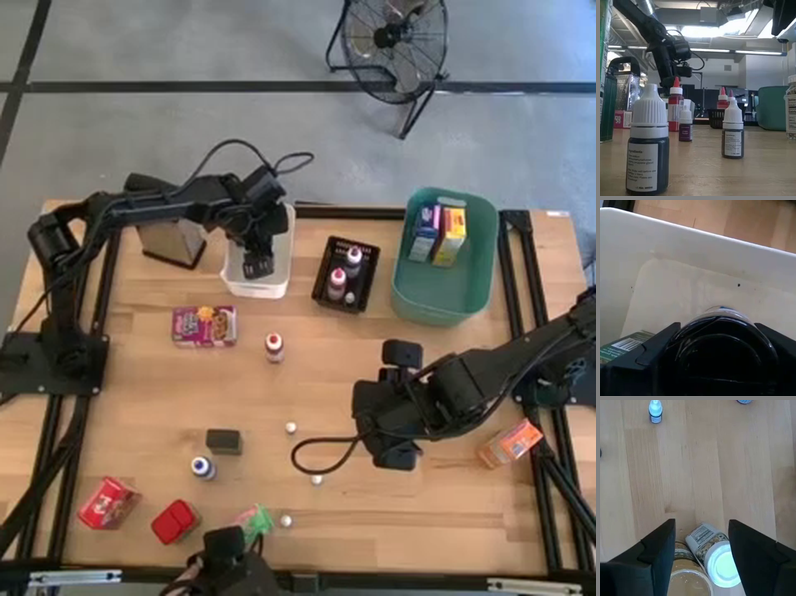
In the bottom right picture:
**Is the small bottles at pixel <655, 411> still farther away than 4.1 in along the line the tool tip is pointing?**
Yep.

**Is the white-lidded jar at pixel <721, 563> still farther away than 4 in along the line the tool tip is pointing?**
Nope.

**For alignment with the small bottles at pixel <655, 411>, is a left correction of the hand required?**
Yep.

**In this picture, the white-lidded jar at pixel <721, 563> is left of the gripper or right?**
Right.

